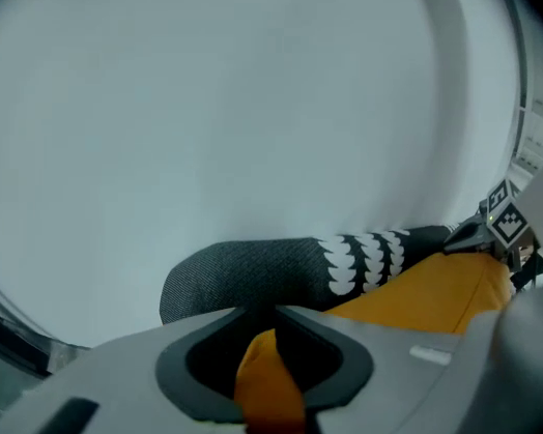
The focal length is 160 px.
<question>In this picture, how far from the camera is the backrest near (x=272, y=271)? Reply in plain English.</question>
<answer>Maybe 6.3 inches.</answer>
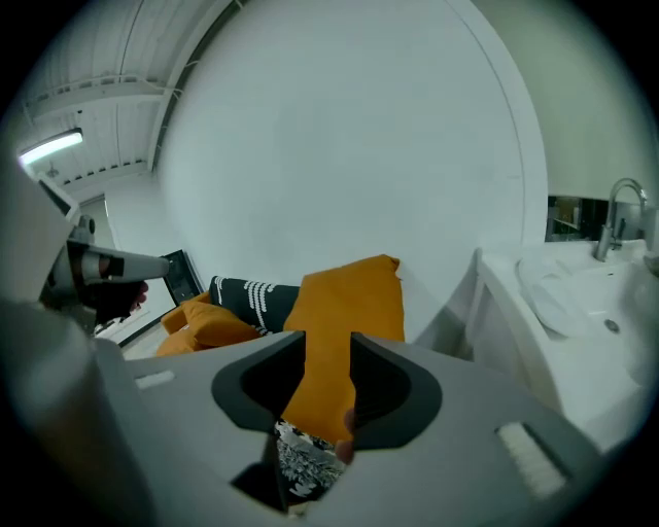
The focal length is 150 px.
<question>In this picture, how far from the camera is the surface at (x=402, y=251)? Reply in plain English.</question>
<answer>Maybe 18.2 inches.</answer>
